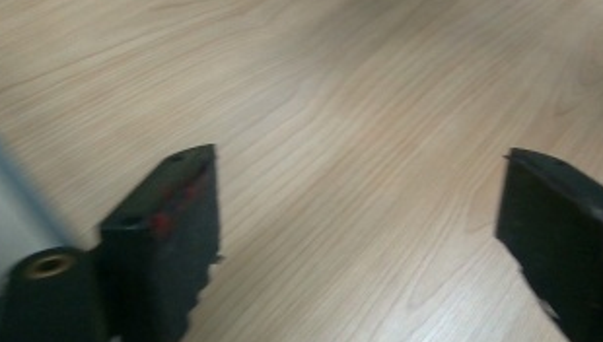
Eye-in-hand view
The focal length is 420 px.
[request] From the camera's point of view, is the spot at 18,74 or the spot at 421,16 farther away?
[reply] Probably the spot at 421,16.
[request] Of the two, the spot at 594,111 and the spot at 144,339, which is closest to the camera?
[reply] Should be the spot at 144,339.
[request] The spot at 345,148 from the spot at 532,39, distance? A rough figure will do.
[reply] Just about 19 centimeters.
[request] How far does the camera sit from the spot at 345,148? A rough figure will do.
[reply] Around 24 centimeters.
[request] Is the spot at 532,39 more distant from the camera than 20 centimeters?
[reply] Yep.
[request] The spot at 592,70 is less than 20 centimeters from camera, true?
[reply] Nope.
